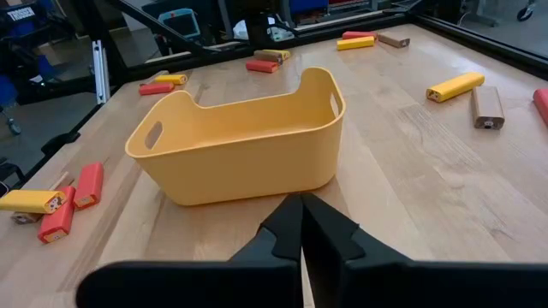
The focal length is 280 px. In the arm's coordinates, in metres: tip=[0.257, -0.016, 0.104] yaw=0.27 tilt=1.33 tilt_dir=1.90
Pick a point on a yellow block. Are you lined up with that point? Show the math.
Yellow block: pixel (451, 88)
Going straight down, the gripper lands: below the picture
Offset right in the picture ≈ 0.198 m
Offset up in the picture ≈ 0.259 m
Picture right, in the arm's axes = (cos(yaw), sin(yaw)) = (cos(0.27), sin(0.27)) = (0.964, 0.267)
Picture up, in the arm's axes = (-sin(yaw), cos(yaw)) = (-0.267, 0.964)
Move = offset right * picture right + offset up * picture up = 0.198 * (0.964, 0.267) + 0.259 * (-0.267, 0.964) = (0.122, 0.303) m
Target = tip + move = (0.257, -0.016) + (0.122, 0.303) = (0.379, 0.287) m
Length of the move = sqrt(0.122^2 + 0.303^2) = 0.327 m
Lined up (within 0.02 m)? 0.327 >= 0.02, so no
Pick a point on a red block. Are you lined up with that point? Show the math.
Red block: pixel (54, 231)
Going straight down, the gripper lands: below the picture
Offset right in the picture ≈ -0.264 m
Offset up in the picture ≈ 0.105 m
Picture right, in the arm's axes = (cos(yaw), sin(yaw)) = (cos(0.27), sin(0.27)) = (0.964, 0.267)
Picture up, in the arm's axes = (-sin(yaw), cos(yaw)) = (-0.267, 0.964)
Move = offset right * picture right + offset up * picture up = -0.264 * (0.964, 0.267) + 0.105 * (-0.267, 0.964) = (-0.283, 0.031) m
Target = tip + move = (0.257, -0.016) + (-0.283, 0.031) = (-0.026, 0.015) m
Length of the move = sqrt((-0.283)^2 + 0.031^2) = 0.285 m
Lined up (within 0.02 m)? 0.285 >= 0.02, so no
